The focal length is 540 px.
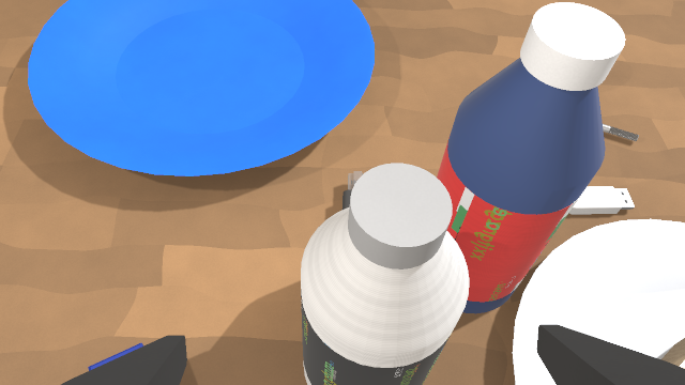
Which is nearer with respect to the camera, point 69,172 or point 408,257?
point 408,257

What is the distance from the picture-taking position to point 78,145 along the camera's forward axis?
1.032 ft

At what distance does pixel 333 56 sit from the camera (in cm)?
38.9

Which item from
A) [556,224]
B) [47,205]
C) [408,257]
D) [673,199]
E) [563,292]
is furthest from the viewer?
[673,199]

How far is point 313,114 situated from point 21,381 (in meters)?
0.215

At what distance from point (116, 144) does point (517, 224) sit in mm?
236

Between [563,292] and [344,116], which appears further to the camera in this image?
[344,116]

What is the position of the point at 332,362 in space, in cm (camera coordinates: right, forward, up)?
(-0.4, 19.8, -6.2)

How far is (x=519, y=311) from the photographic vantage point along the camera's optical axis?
27.6cm

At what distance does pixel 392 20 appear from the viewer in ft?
1.429

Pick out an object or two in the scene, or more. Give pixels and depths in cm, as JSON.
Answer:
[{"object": "bottle", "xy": [382, 282], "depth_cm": 16.5}, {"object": "bolt", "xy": [620, 133], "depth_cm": 36.7}, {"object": "plug", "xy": [603, 200], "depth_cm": 32.9}, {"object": "plate", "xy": [199, 79], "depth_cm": 37.9}]

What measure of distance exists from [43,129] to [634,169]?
0.386m

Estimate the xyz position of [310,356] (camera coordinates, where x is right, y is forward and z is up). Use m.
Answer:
(-0.013, 0.220, -0.067)

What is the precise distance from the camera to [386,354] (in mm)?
176

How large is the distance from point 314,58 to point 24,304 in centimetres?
24.1

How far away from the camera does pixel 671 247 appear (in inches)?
12.05

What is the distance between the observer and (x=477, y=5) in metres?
0.453

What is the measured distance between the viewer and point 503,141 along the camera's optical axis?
0.197 m
